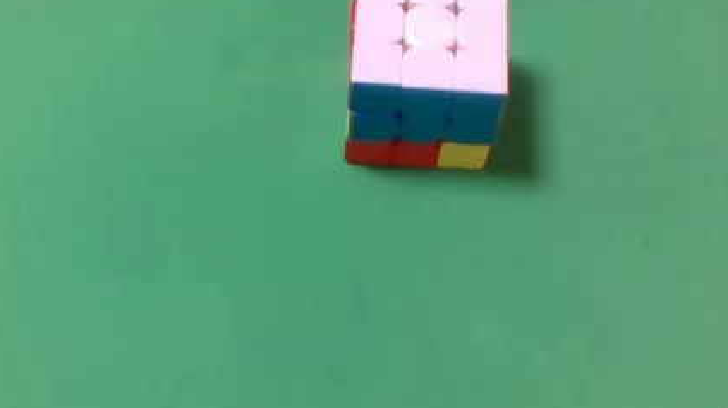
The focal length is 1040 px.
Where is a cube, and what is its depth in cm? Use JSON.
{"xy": [430, 24], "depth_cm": 38.2}
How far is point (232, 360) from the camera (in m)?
0.378
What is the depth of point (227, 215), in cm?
40.7
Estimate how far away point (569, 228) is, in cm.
39.9
